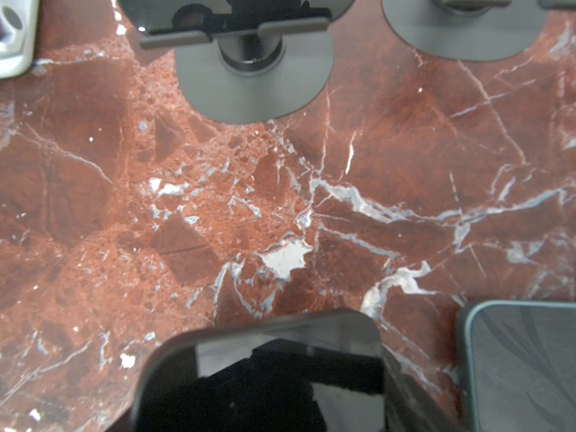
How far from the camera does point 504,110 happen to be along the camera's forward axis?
118mm

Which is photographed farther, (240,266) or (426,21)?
(426,21)

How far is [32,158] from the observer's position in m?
0.119

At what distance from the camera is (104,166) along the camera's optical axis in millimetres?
118

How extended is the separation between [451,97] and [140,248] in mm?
161

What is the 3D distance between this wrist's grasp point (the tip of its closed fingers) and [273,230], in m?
0.047

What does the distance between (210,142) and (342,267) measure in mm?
83

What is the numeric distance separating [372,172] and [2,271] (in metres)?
0.178

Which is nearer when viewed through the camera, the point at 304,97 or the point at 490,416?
the point at 490,416

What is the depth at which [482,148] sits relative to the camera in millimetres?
115

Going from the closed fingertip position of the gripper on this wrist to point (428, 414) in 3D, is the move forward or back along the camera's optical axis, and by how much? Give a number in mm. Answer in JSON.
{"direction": "back", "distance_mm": 32}

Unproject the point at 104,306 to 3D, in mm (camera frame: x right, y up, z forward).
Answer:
(-81, -38, 105)

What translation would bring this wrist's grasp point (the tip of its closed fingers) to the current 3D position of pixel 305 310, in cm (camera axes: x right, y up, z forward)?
(1.2, 1.4, 0.9)

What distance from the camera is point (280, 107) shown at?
0.396 feet

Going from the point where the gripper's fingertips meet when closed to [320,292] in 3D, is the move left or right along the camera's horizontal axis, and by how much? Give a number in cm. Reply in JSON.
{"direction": "right", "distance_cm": 1.8}

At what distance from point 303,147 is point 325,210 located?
0.031 m

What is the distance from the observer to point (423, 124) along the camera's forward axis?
0.118 metres

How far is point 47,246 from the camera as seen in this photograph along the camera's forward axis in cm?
11.1

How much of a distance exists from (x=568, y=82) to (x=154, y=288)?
21.2 centimetres

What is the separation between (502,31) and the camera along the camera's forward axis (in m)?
0.126

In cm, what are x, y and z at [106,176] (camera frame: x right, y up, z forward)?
(-8.9, 1.8, 11.6)

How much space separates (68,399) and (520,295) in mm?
191

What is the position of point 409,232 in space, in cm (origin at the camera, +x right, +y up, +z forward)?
(5.3, -0.7, 10.8)

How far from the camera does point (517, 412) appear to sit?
0.089 m

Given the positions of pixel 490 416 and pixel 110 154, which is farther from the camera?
pixel 110 154
